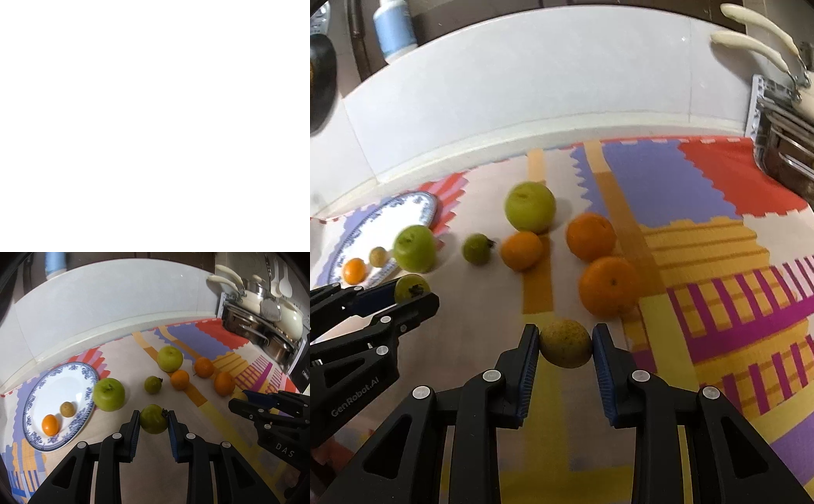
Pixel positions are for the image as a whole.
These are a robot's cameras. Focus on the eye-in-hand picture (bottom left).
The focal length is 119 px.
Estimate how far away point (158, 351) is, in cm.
28.4
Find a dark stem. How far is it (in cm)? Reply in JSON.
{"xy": [165, 412], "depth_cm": 10.9}
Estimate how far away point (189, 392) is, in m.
0.198
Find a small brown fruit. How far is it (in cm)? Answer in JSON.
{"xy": [67, 409], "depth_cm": 15.0}
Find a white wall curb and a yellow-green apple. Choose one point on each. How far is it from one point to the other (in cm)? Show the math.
White wall curb: pixel (116, 323), depth ~ 29.2 cm
Yellow-green apple: pixel (170, 358), depth ~ 20.0 cm
Gap in the image plane ~ 18.2 cm
Depth gap = 29.2 - 20.0 = 9.2 cm
Total distance = sqrt(gap in the image plane**2 + depth gap**2) = sqrt(18.2**2 + 9.2**2) = 20.4 cm
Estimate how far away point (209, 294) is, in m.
0.347
